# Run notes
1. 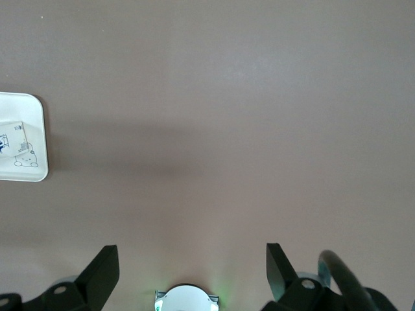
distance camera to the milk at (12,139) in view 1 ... 22.5 in
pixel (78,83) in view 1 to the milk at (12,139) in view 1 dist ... 7.7 in
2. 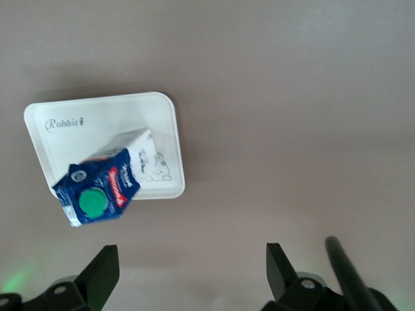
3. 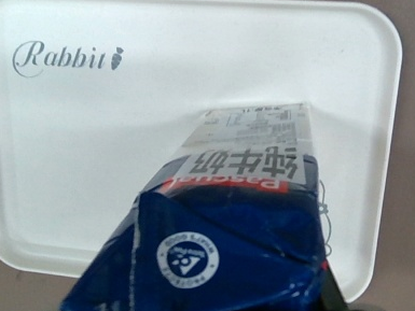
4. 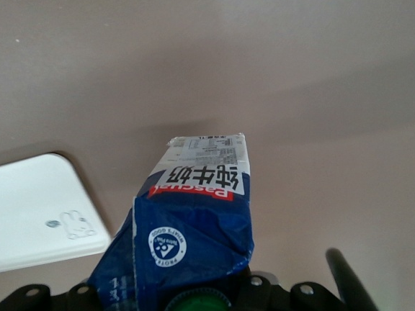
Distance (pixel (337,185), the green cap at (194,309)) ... 16.4 in
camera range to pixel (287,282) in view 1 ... 4.5 in
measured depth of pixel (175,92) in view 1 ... 23.3 in
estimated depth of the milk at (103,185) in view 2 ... 12.7 in
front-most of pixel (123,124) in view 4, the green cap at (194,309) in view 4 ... the green cap at (194,309) in view 4
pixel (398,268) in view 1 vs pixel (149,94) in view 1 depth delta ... 4.7 in
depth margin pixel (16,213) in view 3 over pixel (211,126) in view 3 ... 3.8 in
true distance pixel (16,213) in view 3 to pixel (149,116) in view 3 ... 5.6 in
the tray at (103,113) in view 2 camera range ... 19.0 in
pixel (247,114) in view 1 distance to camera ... 23.8 in
